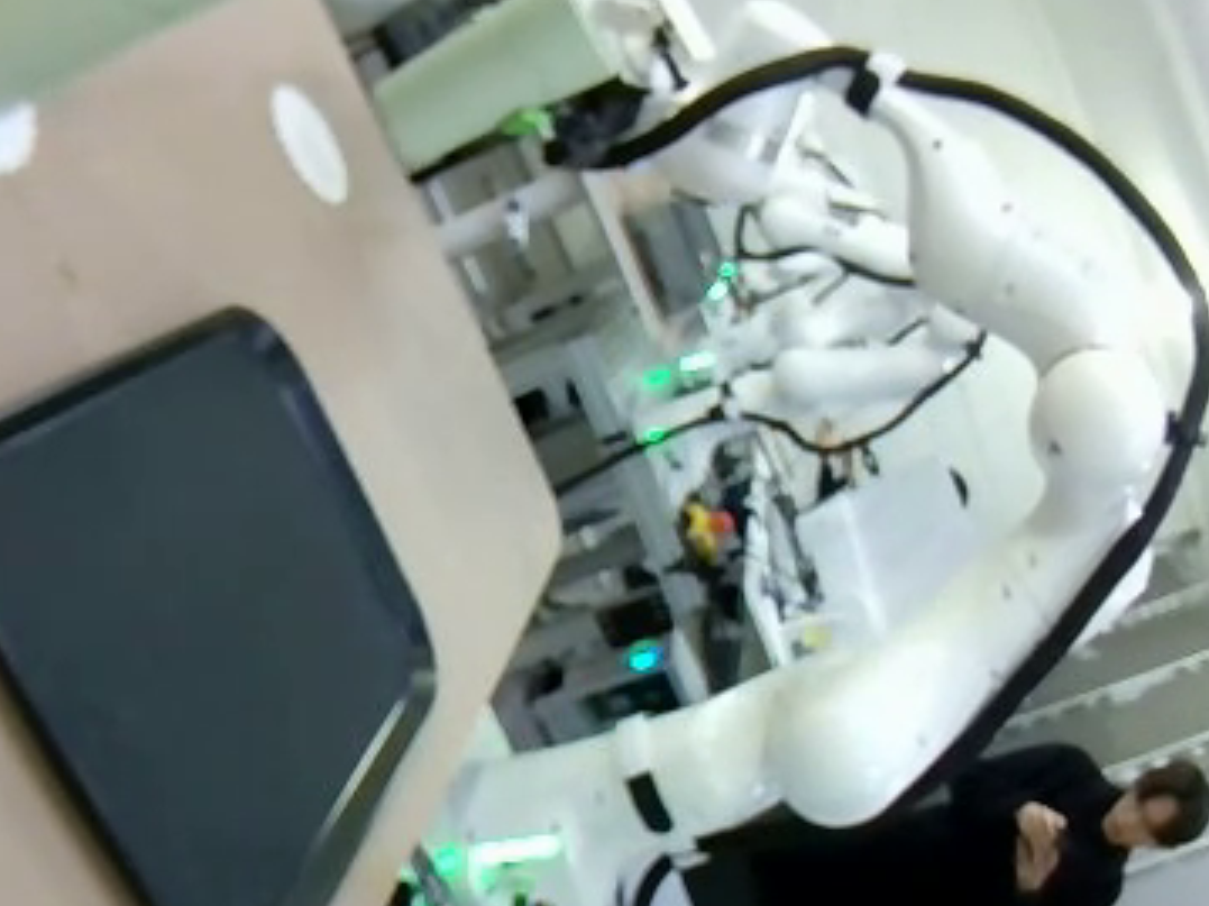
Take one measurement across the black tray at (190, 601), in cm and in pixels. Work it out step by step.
Physical size ≈ 26.4 cm
Edge pixels: (78, 382), (337, 885)
Apparent size = √((337 − 78)² + (885 − 382)²) = 566 px
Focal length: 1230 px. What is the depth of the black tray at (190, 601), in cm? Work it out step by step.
Depth = focal length × physical size ÷ apparent size = 1230 × 26.4 ÷ 566 = 57.4 cm
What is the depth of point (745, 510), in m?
2.664
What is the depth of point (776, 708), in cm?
97.7
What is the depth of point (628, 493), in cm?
234.1
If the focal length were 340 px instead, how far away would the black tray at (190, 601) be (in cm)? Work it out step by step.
Depth = focal length × physical size ÷ apparent size = 340 × 26.4 ÷ 566 = 15.9 cm
